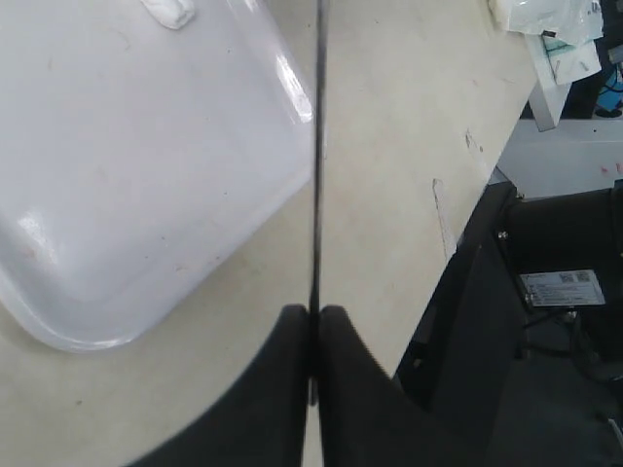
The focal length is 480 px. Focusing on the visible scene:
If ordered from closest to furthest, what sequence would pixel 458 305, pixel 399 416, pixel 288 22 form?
pixel 399 416 → pixel 288 22 → pixel 458 305

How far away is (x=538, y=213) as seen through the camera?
407mm

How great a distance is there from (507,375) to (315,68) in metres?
0.329

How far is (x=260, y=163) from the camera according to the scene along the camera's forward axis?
25.2 cm

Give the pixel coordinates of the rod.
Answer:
[317,146]

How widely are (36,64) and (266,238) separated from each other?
0.124 metres

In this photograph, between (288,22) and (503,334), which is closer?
(288,22)

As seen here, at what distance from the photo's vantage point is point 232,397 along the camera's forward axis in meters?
0.076

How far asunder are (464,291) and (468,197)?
9.2 cm

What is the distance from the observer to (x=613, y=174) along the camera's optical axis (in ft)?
4.182

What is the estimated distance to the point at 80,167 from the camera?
18.2 centimetres

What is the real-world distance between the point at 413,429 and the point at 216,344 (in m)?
0.157

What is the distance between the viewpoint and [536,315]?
43.9 cm

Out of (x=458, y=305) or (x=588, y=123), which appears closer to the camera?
(x=458, y=305)

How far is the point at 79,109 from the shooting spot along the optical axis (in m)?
0.187

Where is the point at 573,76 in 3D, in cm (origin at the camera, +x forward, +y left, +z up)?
(74.3, -40.4, 20.8)

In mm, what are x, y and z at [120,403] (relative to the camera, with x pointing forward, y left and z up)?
(177, 69, -70)

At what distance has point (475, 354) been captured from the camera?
41.4 cm
